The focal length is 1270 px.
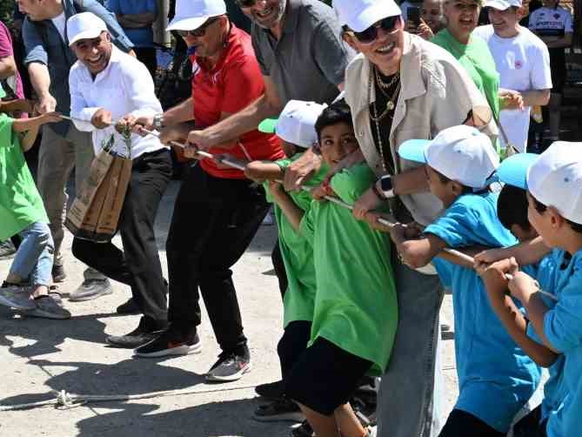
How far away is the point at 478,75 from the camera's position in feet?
17.2

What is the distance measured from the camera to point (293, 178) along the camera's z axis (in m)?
5.06

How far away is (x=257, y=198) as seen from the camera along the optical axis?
20.1ft

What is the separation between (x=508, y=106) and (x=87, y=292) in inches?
110

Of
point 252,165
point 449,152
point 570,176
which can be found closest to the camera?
point 570,176

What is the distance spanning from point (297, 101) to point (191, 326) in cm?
164

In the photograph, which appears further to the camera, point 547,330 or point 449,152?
point 449,152

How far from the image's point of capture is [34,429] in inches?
221

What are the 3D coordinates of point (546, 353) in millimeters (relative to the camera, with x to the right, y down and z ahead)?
(780, 415, 3833)

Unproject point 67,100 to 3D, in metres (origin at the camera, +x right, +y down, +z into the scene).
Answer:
(-1.37, -0.73, 8.04)

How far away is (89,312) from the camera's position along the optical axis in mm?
7617

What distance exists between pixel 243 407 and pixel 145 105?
1.81 metres

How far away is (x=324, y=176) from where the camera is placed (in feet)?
16.5

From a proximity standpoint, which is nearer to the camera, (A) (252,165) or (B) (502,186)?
(B) (502,186)

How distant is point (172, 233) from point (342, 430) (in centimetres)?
161

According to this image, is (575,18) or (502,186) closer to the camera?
(502,186)

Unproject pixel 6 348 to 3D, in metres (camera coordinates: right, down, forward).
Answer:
(-1.48, 0.68, 6.92)

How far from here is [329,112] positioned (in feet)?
16.4

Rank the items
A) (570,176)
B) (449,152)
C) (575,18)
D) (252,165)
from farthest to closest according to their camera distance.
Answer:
(575,18) → (252,165) → (449,152) → (570,176)

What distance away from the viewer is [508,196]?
4.13 m

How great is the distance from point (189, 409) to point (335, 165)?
59.3 inches

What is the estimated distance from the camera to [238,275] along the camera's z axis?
27.9 ft

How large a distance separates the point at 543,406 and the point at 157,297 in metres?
3.35
